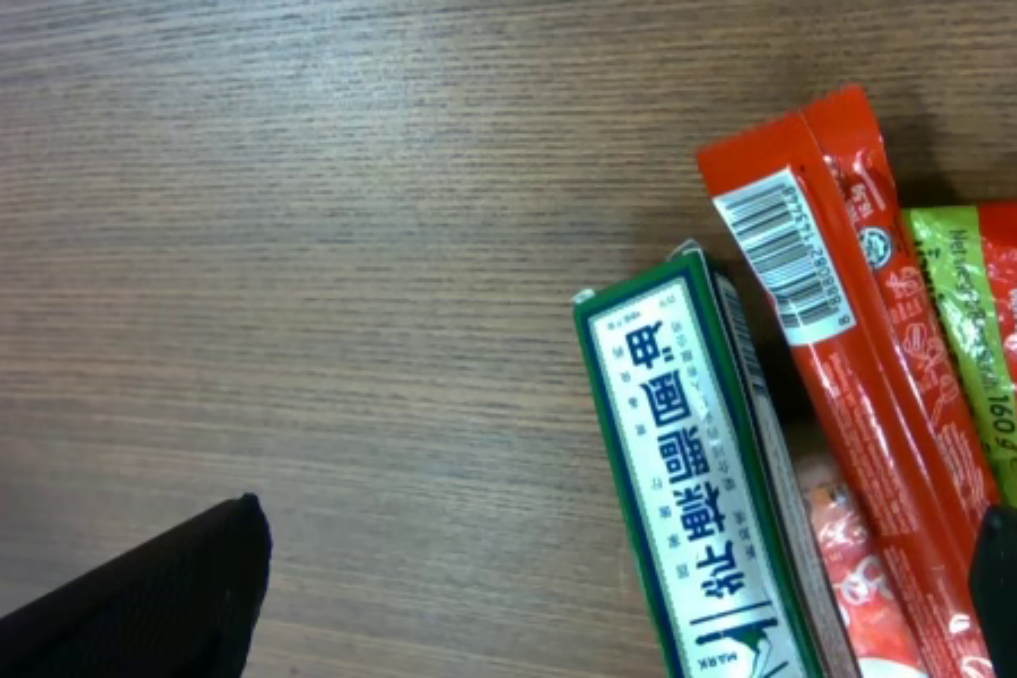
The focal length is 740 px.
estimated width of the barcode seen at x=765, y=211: 0.6 in.
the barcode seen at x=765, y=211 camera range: 5.6 in.
